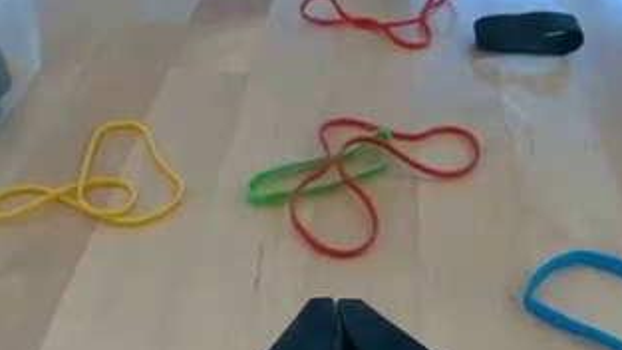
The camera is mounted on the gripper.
[request] Which has the lower depth value, the spot at pixel (547,96) or the spot at pixel (467,179)?
[reply] The spot at pixel (467,179) is nearer the lens.
[request] The spot at pixel (169,82) is how far from the camera, in mm?
[reply] 358 mm.
[request] How far is it from the spot at pixel (515,191) over to the spot at pixel (207,189), in mm?
[reply] Close to 143 mm.
[request] What's the 3D distance the spot at pixel (169,82) to the spot at pixel (271,128), in mm?
[reply] Around 69 mm, point to point.
